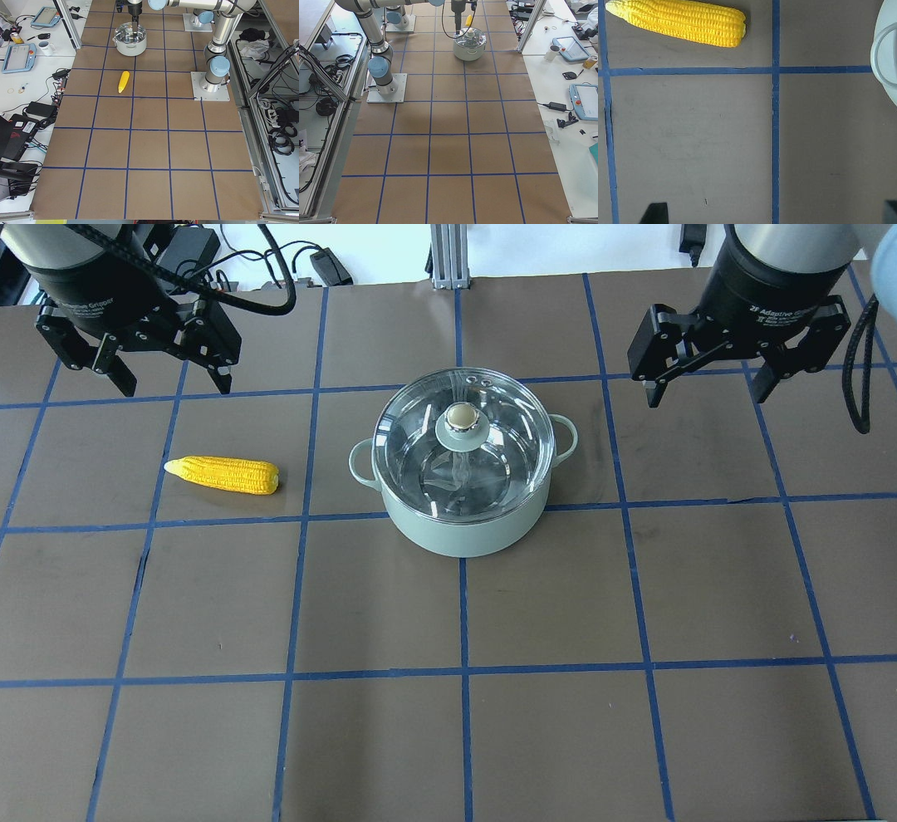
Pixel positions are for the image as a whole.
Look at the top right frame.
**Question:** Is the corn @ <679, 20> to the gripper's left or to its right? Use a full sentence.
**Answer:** To bring the tool in line with the corn @ <679, 20>, nudge it left.

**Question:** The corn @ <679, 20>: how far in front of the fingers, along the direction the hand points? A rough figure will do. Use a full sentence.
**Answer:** The forward offset of the corn @ <679, 20> from the gripper's fingertips along the tool axis is 0.29 m.

